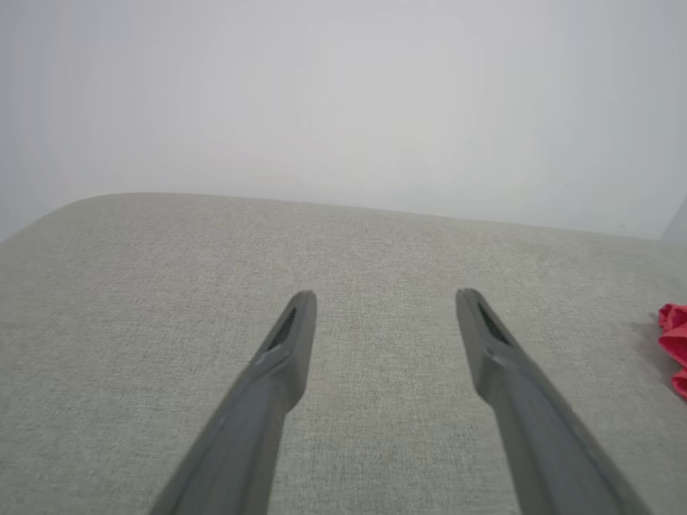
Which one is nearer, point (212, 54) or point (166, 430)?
point (166, 430)

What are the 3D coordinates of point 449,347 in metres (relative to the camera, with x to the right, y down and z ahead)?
(0.077, 0.065, 0.252)

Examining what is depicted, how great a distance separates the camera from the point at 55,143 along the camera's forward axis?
581 millimetres

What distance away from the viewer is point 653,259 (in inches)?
15.25

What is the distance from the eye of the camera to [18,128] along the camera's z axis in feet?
1.865

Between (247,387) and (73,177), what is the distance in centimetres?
69.8

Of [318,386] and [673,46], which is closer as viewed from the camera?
[318,386]

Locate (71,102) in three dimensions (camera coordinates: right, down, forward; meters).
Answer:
(-0.401, -0.229, 0.548)

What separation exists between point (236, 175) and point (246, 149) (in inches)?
1.93

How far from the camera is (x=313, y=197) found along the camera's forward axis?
62.6 cm

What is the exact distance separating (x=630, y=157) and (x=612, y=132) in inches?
2.76

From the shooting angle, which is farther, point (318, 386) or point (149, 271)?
point (149, 271)

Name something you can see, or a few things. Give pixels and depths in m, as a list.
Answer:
- wall [361,106]: 0.548 m

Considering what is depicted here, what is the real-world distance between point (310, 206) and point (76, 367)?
28.3cm

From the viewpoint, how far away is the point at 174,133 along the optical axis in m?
0.573

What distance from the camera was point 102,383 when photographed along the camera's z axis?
22.8cm

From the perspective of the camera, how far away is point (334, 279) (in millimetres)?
314

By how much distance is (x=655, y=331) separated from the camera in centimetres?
27.1
